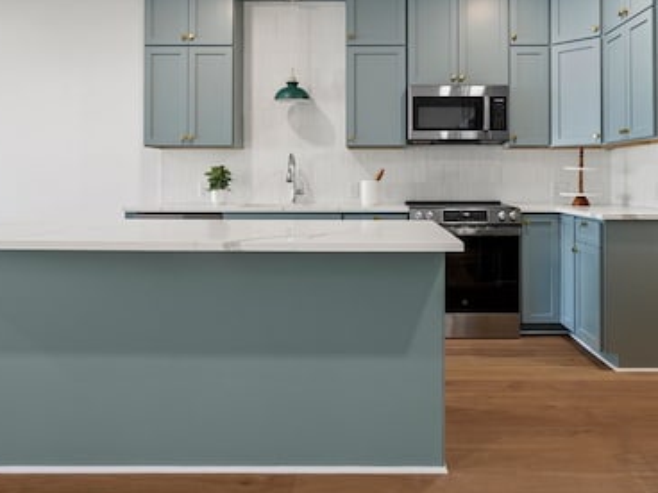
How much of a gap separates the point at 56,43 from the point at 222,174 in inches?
70.7

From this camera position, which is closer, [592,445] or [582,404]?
[592,445]

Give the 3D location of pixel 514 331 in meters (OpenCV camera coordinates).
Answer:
(1.25, 0.57, 4.36)

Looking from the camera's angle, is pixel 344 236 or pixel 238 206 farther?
pixel 238 206

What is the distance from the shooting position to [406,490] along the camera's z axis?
224 cm

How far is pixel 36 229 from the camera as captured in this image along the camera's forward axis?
2.49 meters

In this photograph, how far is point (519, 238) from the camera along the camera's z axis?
14.1 ft

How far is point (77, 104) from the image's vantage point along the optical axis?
17.5ft

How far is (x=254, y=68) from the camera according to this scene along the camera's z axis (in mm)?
5083

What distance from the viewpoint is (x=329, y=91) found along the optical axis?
506 cm

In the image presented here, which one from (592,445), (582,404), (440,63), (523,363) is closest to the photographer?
(592,445)

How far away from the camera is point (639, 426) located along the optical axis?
9.14 feet

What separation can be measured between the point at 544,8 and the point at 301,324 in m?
3.42

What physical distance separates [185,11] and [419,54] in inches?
68.2

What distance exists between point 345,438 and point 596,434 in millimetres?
1108

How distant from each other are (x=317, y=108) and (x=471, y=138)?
4.11ft

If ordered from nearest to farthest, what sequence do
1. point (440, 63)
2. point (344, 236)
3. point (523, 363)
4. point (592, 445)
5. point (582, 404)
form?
point (344, 236), point (592, 445), point (582, 404), point (523, 363), point (440, 63)

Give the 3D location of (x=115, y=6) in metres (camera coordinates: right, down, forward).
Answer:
(-1.70, -1.93, 5.23)

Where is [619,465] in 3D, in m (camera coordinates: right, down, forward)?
(1.08, 0.81, 2.41)

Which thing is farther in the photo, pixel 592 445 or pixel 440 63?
pixel 440 63

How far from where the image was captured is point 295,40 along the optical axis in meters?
5.04

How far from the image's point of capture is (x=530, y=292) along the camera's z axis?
4.42 meters

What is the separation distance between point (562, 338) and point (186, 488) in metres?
2.95
